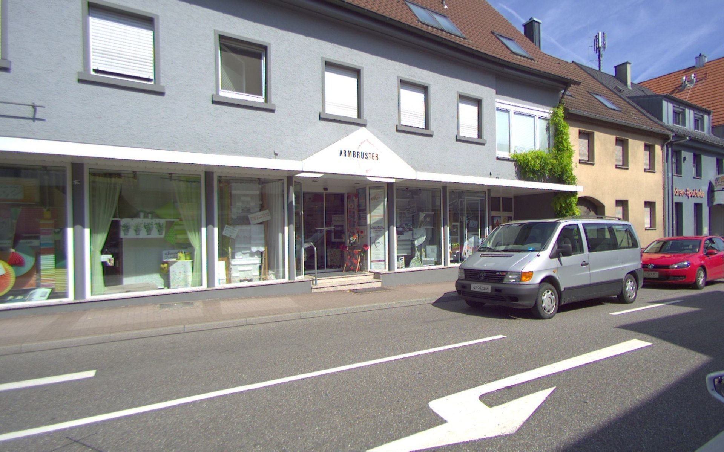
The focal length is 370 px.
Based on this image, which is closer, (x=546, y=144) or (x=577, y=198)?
(x=546, y=144)

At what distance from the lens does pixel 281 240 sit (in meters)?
9.08

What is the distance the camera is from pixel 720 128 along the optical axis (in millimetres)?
23622

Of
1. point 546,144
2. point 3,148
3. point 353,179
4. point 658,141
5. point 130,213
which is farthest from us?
point 658,141

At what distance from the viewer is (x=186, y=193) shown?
319 inches

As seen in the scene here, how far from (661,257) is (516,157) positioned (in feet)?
16.9

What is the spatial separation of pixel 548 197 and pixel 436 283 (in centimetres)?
709

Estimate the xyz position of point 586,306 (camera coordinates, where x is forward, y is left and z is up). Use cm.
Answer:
(741, -442, -149)

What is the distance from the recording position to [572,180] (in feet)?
47.9

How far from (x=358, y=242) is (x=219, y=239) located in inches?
157

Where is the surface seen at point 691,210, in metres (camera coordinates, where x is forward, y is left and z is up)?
(20.93, -18.44, 0.97)

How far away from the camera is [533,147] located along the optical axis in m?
13.9

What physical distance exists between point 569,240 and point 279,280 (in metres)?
6.38

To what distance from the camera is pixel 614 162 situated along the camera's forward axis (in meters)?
17.0

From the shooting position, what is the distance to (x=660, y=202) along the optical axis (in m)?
18.6

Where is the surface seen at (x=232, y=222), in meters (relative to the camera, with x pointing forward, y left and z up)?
(8.72, 3.10, 0.14)

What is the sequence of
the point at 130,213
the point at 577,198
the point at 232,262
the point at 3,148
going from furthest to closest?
the point at 577,198 → the point at 232,262 → the point at 130,213 → the point at 3,148

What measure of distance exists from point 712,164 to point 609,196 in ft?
37.3

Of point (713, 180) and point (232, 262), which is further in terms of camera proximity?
point (713, 180)

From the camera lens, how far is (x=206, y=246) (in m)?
7.93

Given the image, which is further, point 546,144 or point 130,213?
point 546,144

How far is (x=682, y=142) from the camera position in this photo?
19.8 m

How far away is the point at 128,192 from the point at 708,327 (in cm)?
1076
